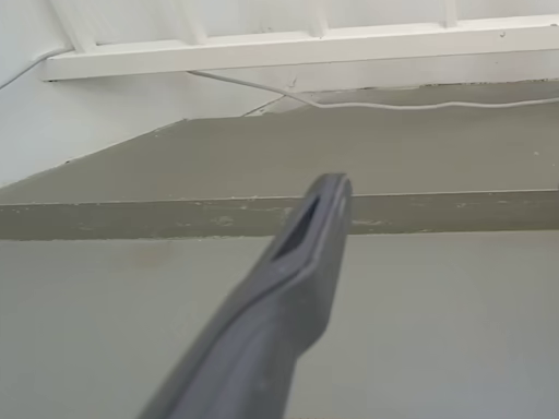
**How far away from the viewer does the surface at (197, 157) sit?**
The depth is 98.0 cm.

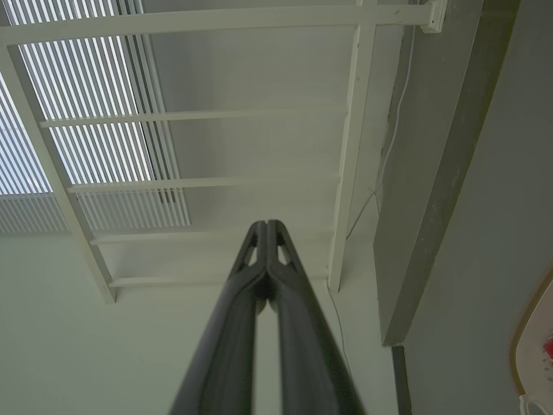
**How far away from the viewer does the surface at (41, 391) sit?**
The depth is 93.1 cm.

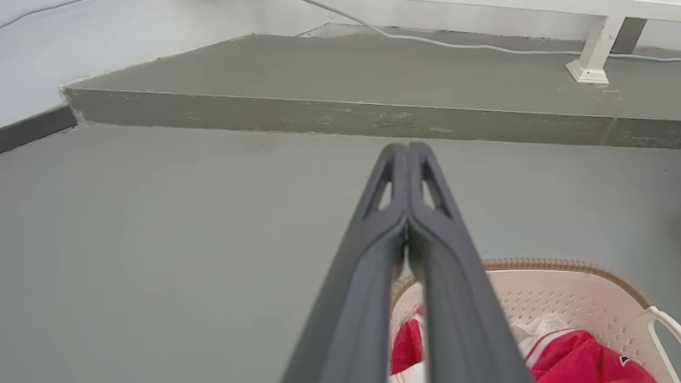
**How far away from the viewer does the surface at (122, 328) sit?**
The depth is 56.2 cm.

